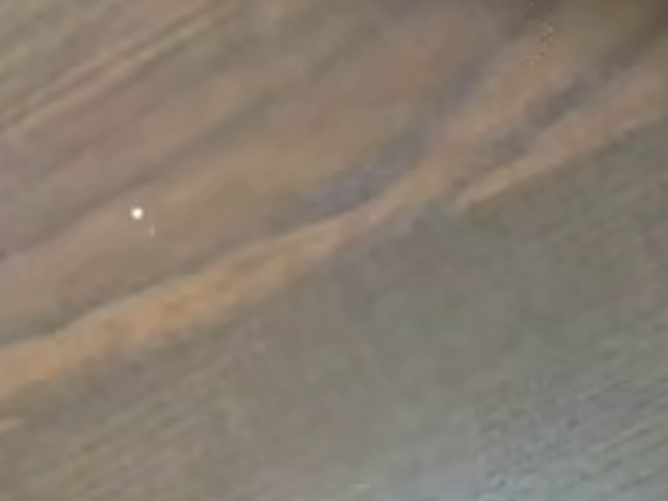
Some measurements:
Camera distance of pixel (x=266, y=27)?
Roughly 298 mm from the viewpoint.

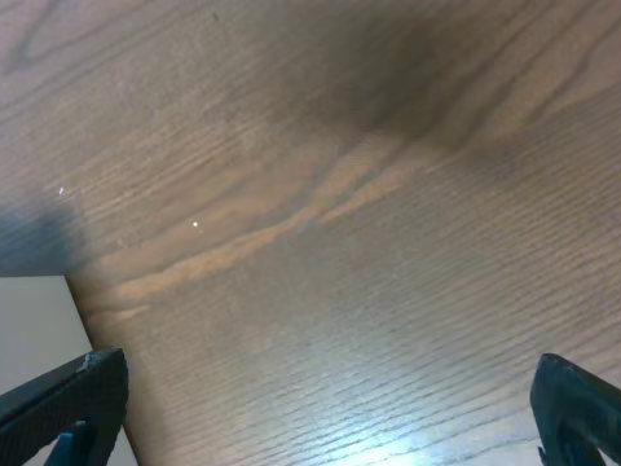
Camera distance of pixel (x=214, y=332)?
Roughly 294 mm from the viewpoint.

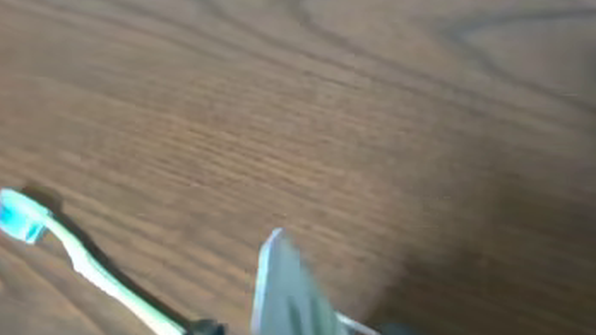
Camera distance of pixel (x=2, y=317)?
Roughly 323 mm from the viewpoint.

